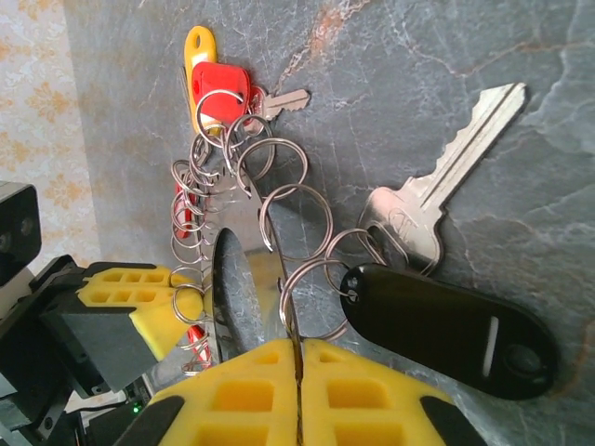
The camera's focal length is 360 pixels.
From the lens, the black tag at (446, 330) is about eighty-one millimetres away.
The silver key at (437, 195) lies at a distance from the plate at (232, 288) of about one hundred twenty-eight millimetres.
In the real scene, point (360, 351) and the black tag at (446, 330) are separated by thirty-nine millimetres, point to point.
